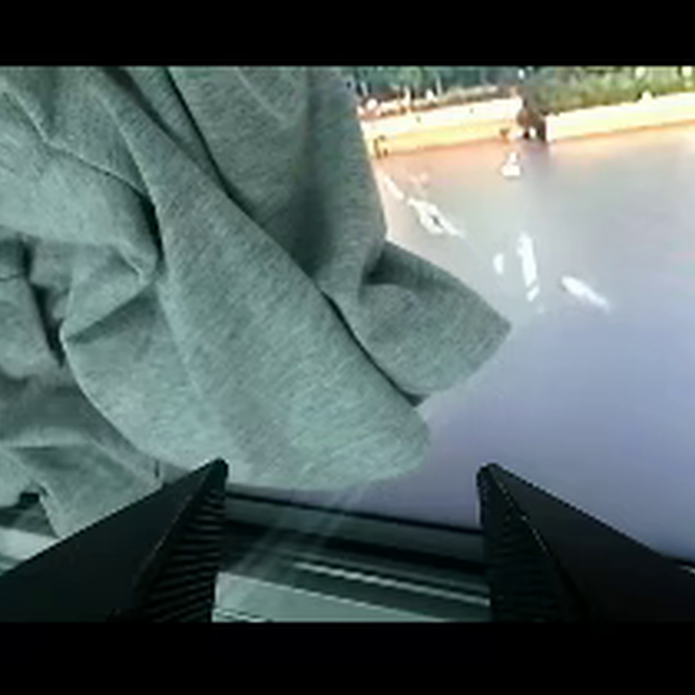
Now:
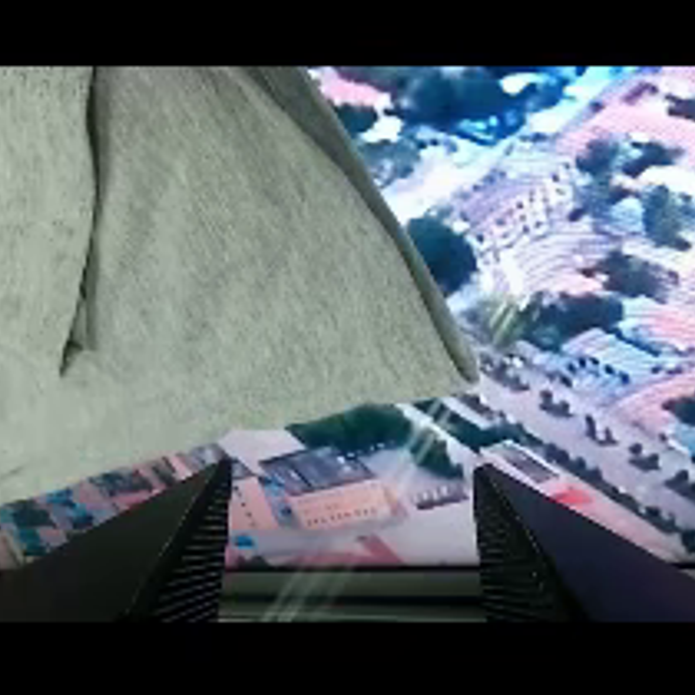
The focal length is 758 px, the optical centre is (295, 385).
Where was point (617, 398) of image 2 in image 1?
out of view
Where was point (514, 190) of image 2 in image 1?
out of view
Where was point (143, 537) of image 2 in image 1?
on the gripper
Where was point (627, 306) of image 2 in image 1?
out of view
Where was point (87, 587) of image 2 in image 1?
on the gripper
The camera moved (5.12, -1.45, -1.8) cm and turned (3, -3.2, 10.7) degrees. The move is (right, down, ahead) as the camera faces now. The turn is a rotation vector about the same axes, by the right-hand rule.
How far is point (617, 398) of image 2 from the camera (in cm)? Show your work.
In image 1: out of view, so can't triangulate
Estimated depth ≈ 21.2 cm
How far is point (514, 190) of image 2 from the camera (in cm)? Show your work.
In image 1: out of view, so can't triangulate
Estimated depth ≈ 19.5 cm
